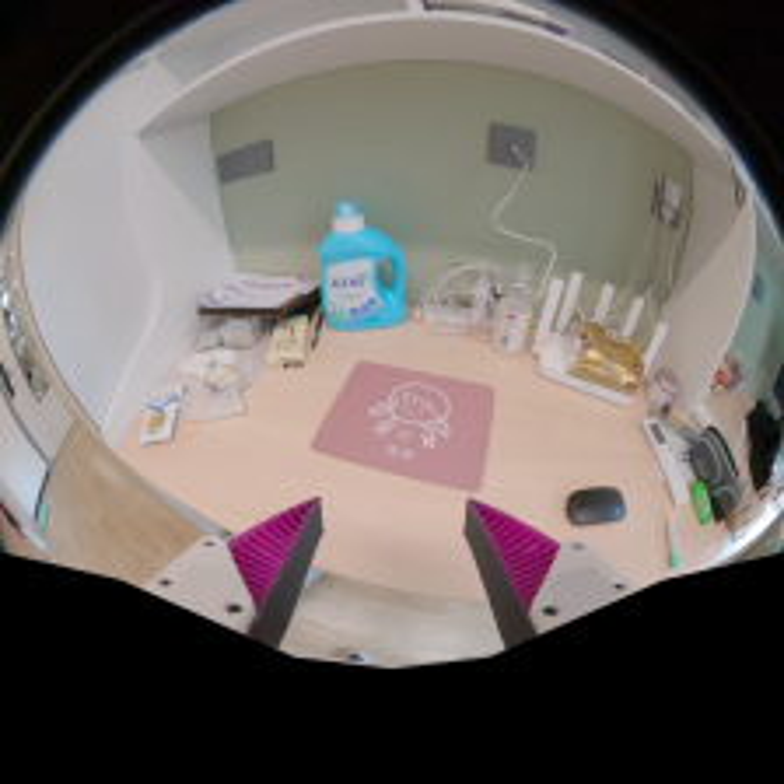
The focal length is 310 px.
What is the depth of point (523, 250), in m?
0.554
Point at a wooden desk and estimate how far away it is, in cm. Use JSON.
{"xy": [264, 474], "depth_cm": 42.5}
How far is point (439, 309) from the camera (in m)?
0.671
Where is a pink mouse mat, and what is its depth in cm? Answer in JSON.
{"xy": [414, 425], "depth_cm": 48.2}
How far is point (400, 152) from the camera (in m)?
0.465
